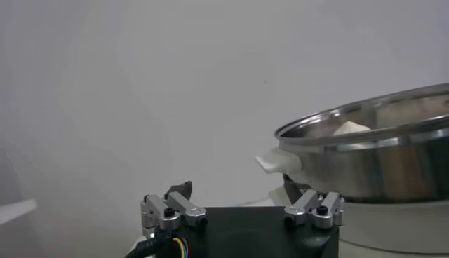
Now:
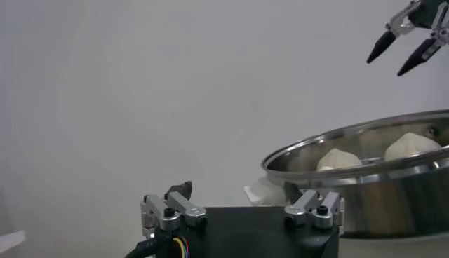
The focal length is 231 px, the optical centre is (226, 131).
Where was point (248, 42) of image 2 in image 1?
[262, 13]
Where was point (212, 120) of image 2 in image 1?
[224, 95]
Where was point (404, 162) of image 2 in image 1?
[427, 124]
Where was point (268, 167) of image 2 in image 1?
[281, 136]
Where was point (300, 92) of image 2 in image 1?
[315, 66]
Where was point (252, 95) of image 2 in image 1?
[265, 70]
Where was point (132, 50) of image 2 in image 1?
[143, 22]
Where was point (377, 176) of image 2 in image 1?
[397, 139]
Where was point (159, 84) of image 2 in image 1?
[170, 58]
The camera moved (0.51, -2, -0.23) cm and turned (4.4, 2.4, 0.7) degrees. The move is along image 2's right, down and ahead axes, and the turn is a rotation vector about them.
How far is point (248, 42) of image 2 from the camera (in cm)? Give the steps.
Same point in image 1: (262, 13)
Lens distortion: small
Without the rotation = (262, 13) rotated by (-4.4, -2.4, -0.7) degrees = (250, 35)
Disparity in y = 35 - 42 = -7 px, too small to triangulate
Estimated depth ≈ 64.9 cm
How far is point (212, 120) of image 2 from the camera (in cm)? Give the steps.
Same point in image 1: (224, 95)
Lens distortion: small
Without the rotation = (224, 95) rotated by (-4.4, -2.4, -0.7) degrees = (214, 113)
Disparity in y = 113 - 120 = -7 px, too small to triangulate
Estimated depth ≈ 65.3 cm
